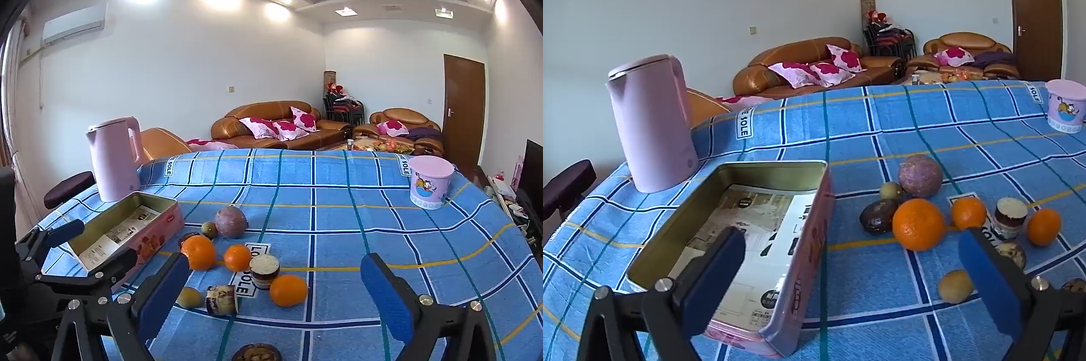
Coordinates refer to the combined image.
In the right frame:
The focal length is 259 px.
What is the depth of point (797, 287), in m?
0.161
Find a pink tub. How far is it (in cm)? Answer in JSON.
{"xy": [1068, 110], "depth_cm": 36.0}
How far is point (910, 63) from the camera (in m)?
3.300
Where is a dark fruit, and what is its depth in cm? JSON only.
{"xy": [879, 215], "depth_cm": 23.5}
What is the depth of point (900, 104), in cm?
46.4
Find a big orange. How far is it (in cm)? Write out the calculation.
Location: (917, 224)
Edge pixels: (899, 243), (937, 206)
Span in the image = sqrt((937 - 899)**2 + (243 - 206)**2) = 53 px
Physical span ~ 4.5 cm
Distance from the camera = focal length * physical span / span in the image = 259 * 4.5 / 53 = 22.0 cm
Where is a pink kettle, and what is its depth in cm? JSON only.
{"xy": [651, 125], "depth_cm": 31.3}
